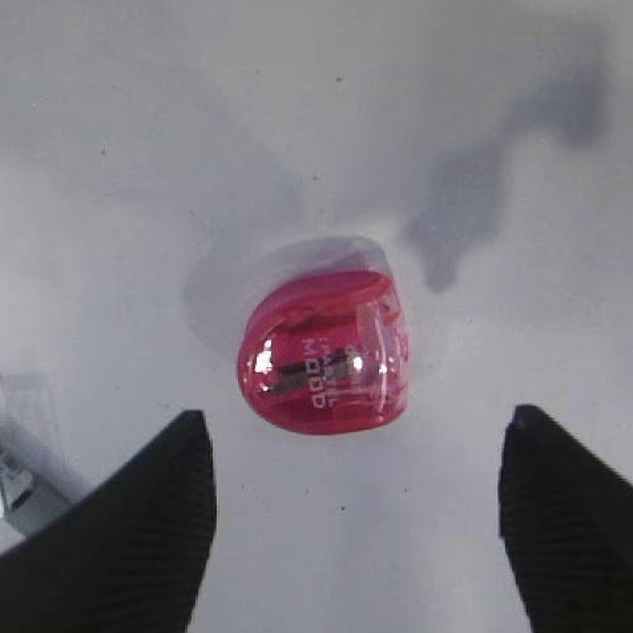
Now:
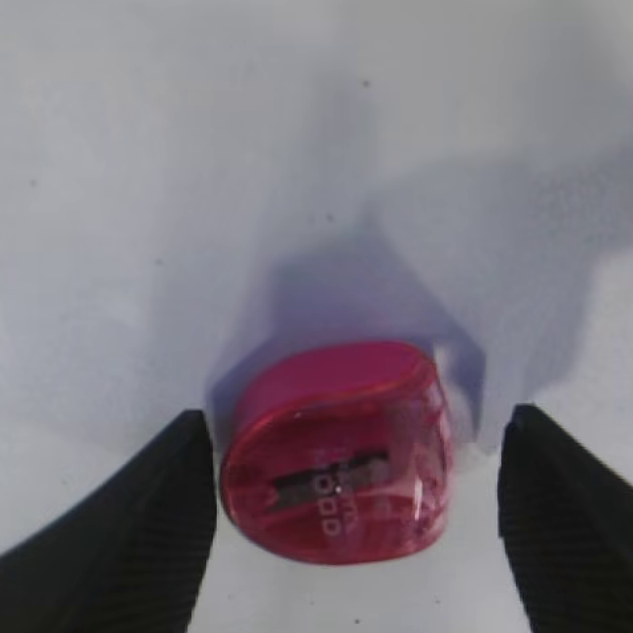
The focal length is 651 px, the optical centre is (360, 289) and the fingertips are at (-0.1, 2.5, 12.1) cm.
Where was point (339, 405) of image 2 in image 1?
[322, 306]
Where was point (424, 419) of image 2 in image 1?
[386, 319]
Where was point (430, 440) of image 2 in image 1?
[391, 335]
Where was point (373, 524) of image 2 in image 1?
[351, 400]
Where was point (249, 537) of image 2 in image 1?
[260, 414]
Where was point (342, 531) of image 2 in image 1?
[327, 404]
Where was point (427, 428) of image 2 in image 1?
[389, 326]
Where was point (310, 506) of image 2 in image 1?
[303, 387]
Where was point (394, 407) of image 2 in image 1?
[363, 309]
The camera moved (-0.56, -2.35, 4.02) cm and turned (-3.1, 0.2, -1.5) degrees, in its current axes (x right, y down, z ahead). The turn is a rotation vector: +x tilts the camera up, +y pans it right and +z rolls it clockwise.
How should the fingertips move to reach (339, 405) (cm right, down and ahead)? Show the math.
Same point in image 1: (322, 306)
Lens distortion: small
Without the rotation = (322, 306) rotated by (3.1, -0.2, 1.5) degrees = (320, 270)
Shift in y = 270 - 405 = -135 px
Pixels from centre = 270 - 289 = -19 px
Depth = (focal length · move down - pixels from centre · move ahead) / shift = (651 · (-2.35) - (-19) · 4.02) / (-135) = (-1529.85 - (-76.38)) / (-135) = -1453.47 / (-135) = 10.8 cm
Right of the camera = (x - centre x) · depth / focal length = (339 - 360) · 10.8 / 651 = -0.3 cm
Down from the camera = (y - centre y) · depth / focal length = (405 - 289) · 10.8 / 651 = 1.9 cm
From the fingertips = (right, down, depth) - fingertips = (-0.3, 1.9, 10.8) - (-0.1, 2.5, 12.1) = (-0.2, -0.6, -1.3) cm
Would the fingertips close on that exact spot? maybe
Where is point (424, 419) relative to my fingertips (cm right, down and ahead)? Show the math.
Same point in image 1: (386, 319)
Lens distortion: small
Without the rotation = (386, 319) rotated by (3.1, -0.2, 1.5) degrees = (383, 284)
Shift in y = 284 - 419 = -135 px
Pixels from centre = 284 - 289 = -5 px
Depth = (focal length · move down - pixels from centre · move ahead) / shift = (651 · (-2.35) - (-5) · 4.02) / (-135) = (-1529.85 - (-20.1)) / (-135) = -1509.75 / (-135) = 11.2 cm
Right of the camera = (x - centre x) · depth / focal length = (424 - 360) · 11.2 / 651 = 1.1 cm
Down from the camera = (y - centre y) · depth / focal length = (419 - 289) · 11.2 / 651 = 2.2 cm
From the fingertips = (right, down, depth) - fingertips = (1.1, 2.2, 11.2) - (-0.1, 2.5, 12.1) = (1.2, -0.3, -0.9) cm
Would the fingertips close on that exact spot? yes
